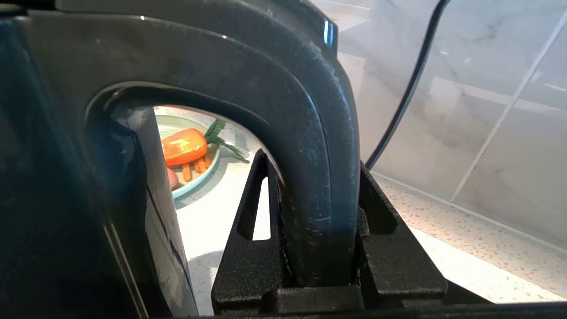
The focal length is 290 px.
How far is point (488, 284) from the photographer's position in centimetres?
31.0
